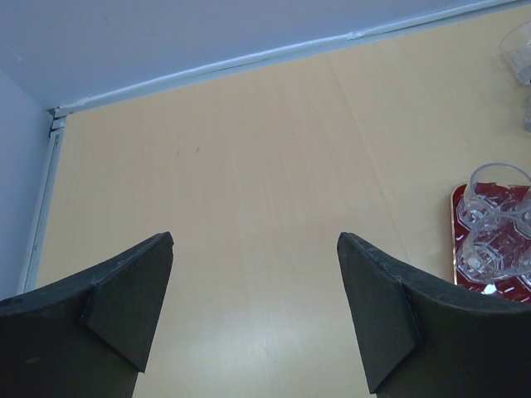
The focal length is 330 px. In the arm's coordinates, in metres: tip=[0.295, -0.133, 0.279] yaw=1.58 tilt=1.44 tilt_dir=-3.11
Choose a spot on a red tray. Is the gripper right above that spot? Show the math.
Red tray: at (511, 289)
Going straight down, the gripper lands at: (295, 335)
Gap right in the picture ≈ 0.236 m
Gap up in the picture ≈ 0.036 m
Picture right, in the arm's axes = (cos(yaw), sin(yaw)) = (cos(1.58), sin(1.58)) = (-0.009, 1.000)
Picture up, in the arm's axes = (-sin(yaw), cos(yaw)) = (-1.000, -0.009)
Move = gap right × picture right + gap up × picture up = 0.236 × (-0.009, 1.000) + 0.036 × (-1.000, -0.009) = (-0.038, 0.236) m
New position = tip + move = (0.295, -0.133) + (-0.038, 0.236) = (0.257, 0.103) m
Length of the move = √((-0.038)² + 0.236²) = 0.239 m
Lined up (within 0.02 m)? 0.239 ≥ 0.02, so no
